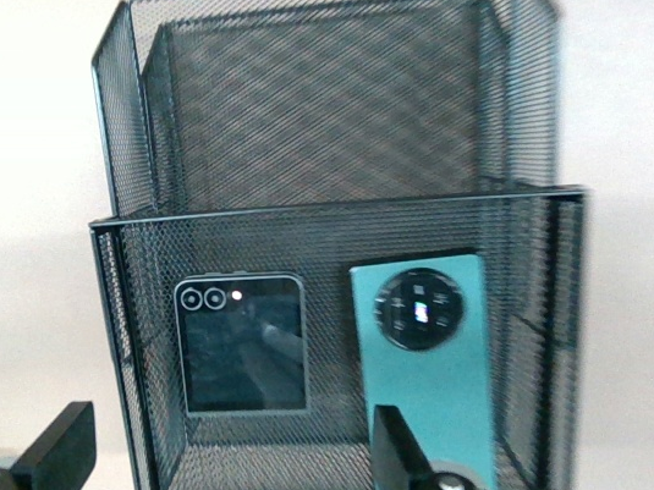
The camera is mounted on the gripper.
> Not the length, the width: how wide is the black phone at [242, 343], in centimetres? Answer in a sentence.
The width across the black phone at [242, 343] works out to 7.0 centimetres.
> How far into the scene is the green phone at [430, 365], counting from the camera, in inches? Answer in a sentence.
In camera coordinates, the green phone at [430, 365] has a depth of 9.9 inches.
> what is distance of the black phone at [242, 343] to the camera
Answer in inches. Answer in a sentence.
Relative to the camera, the black phone at [242, 343] sits at a depth of 10.5 inches.
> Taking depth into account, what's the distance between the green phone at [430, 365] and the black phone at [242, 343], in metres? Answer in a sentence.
The green phone at [430, 365] and the black phone at [242, 343] sit about 0.103 metres from each other.
